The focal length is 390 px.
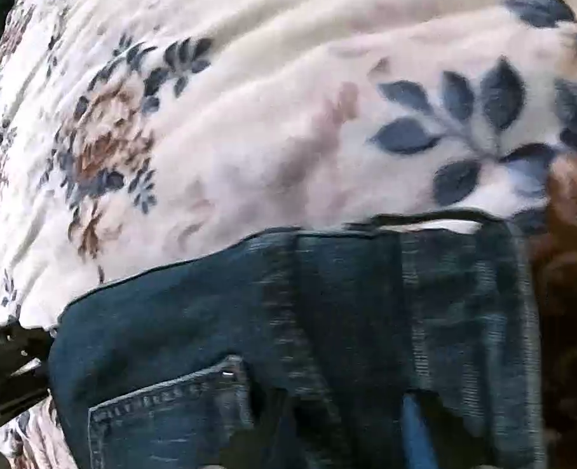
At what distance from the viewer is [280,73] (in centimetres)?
21.2

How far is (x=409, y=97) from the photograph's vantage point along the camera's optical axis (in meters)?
0.170

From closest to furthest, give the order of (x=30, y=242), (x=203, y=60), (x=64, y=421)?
1. (x=64, y=421)
2. (x=203, y=60)
3. (x=30, y=242)

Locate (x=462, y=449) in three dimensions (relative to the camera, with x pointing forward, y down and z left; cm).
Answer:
(7.5, 5.0, -4.0)

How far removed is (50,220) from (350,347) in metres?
0.345

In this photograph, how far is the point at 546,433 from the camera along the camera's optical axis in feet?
0.378

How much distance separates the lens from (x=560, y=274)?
0.125m

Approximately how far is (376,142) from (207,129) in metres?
0.110

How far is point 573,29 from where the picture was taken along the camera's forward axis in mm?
134

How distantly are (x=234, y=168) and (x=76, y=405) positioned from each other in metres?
0.155

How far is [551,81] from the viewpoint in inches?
5.41

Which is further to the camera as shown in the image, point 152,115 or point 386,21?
point 152,115

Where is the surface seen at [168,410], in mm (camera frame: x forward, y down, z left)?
(149, 71, 53)

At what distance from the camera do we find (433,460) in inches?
2.90

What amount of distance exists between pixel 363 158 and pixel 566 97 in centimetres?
9.9

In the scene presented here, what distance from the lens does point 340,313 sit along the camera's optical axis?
0.129 meters

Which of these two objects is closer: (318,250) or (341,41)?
(318,250)

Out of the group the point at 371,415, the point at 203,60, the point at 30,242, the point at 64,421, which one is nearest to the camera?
the point at 371,415

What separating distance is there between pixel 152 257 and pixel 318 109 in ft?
0.434

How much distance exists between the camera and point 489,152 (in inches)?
5.90

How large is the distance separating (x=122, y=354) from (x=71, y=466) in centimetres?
22.5

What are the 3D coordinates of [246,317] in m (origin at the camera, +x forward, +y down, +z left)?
(0.137, 0.029, 0.015)

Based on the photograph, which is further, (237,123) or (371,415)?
(237,123)
